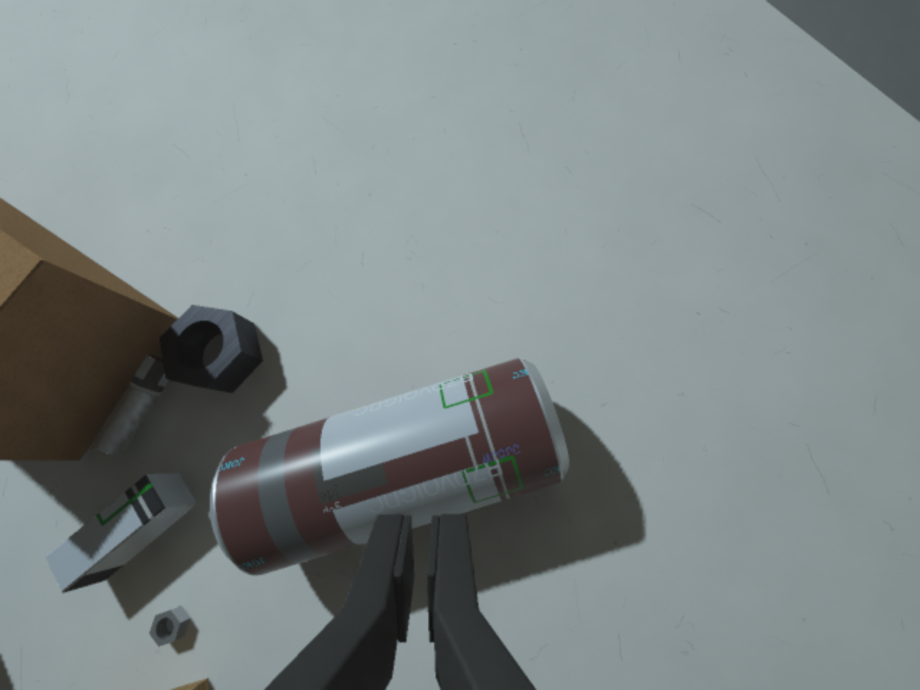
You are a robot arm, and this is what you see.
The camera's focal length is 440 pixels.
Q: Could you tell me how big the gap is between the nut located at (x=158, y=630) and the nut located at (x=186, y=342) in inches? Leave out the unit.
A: 4
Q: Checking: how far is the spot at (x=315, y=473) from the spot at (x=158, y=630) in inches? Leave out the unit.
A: 5
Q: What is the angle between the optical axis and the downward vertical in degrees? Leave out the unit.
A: 16
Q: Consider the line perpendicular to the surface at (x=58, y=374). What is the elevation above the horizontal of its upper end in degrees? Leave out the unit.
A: 0
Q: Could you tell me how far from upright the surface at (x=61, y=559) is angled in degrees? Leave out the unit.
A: 90
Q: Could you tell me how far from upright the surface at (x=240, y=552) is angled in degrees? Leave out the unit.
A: 54
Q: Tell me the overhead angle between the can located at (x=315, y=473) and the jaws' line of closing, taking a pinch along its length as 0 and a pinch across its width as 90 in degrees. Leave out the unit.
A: 16
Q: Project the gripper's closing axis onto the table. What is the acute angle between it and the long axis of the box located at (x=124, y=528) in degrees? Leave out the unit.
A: 40
